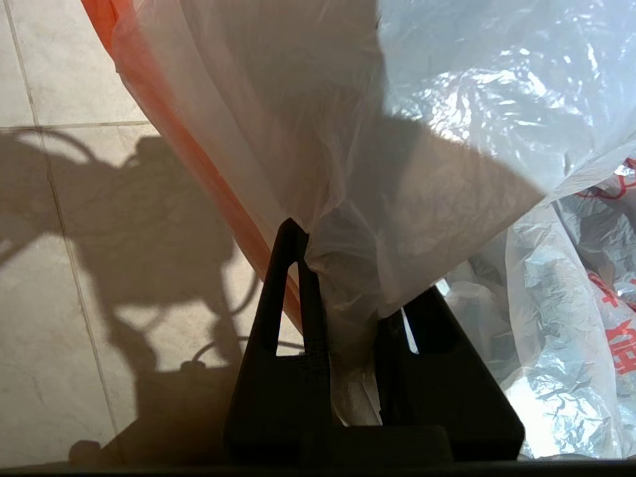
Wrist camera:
State how much farther from the camera point x=200, y=363 is than point x=85, y=101. (in m) -> 0.119 meters.
Say the depth of point x=124, y=322. (in m) -> 0.436 meters.
how about point x=148, y=244, is it farther than 0.2 meters from the camera -> Yes.
